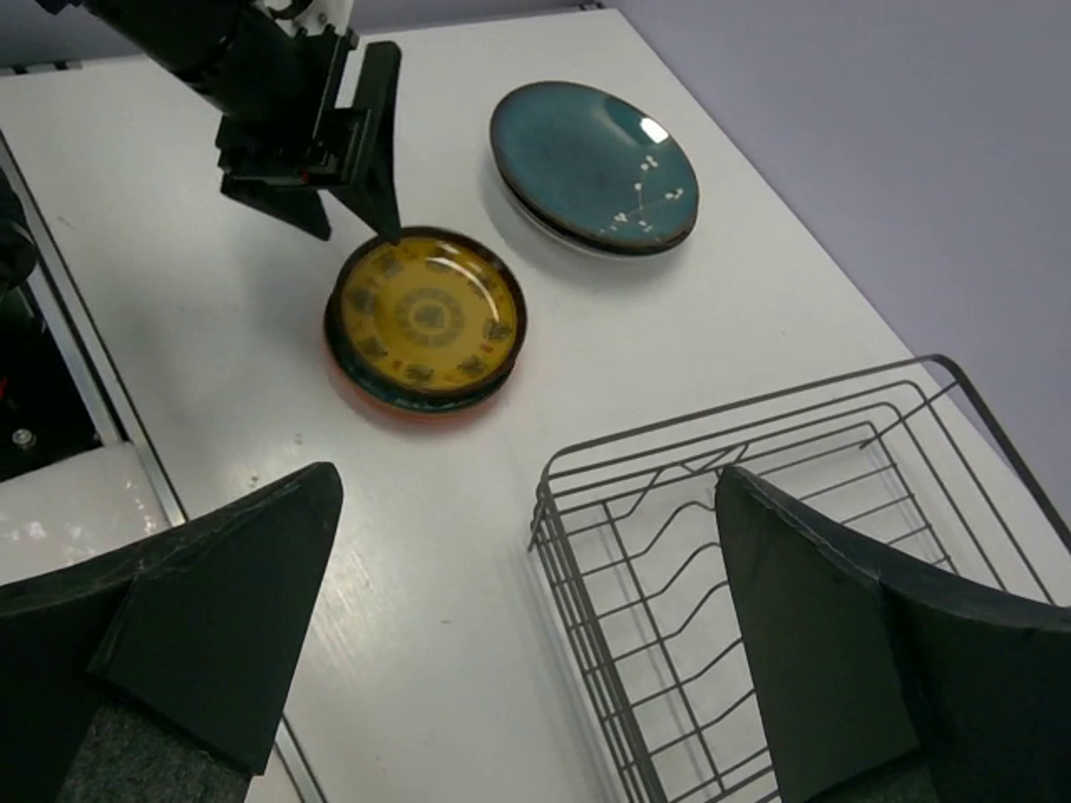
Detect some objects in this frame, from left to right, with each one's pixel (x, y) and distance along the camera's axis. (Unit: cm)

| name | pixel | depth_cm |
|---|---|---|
| yellow plate | [437, 315] | 52.5 |
| dark teal plate | [589, 164] | 64.7 |
| metal wire dish rack | [909, 455] | 63.9 |

